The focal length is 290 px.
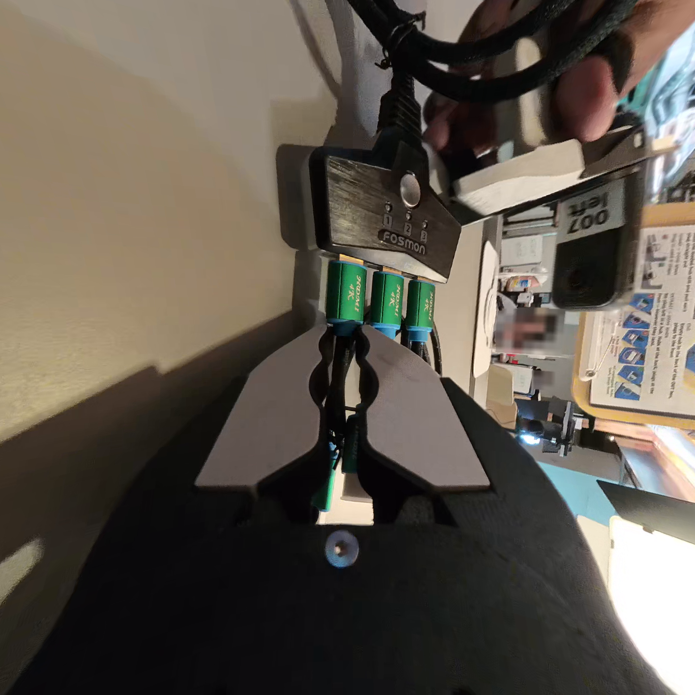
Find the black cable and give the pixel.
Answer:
(340, 370)

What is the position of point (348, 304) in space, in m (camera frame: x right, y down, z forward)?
(0.001, -0.019, 0.127)

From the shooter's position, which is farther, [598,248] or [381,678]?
[598,248]

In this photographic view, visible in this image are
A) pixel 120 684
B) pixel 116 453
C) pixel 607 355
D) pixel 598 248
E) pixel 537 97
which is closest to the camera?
pixel 120 684

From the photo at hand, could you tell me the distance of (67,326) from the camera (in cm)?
7.3

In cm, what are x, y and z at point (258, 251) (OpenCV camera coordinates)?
(-3.6, -3.9, 11.8)

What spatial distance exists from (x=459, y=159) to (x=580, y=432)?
629.3cm

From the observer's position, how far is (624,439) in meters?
4.58

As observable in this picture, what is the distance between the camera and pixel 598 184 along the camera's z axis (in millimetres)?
182

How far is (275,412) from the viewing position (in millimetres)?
82

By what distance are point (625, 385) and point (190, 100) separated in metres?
0.64

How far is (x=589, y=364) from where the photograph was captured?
18.74 inches

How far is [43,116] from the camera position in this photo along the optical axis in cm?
6.7

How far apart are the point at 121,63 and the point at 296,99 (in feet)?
0.23

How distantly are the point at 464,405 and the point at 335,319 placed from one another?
0.212 ft

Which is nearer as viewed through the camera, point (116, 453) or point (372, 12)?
point (116, 453)

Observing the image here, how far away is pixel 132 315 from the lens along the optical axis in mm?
84

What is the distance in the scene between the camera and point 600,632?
0.04 m
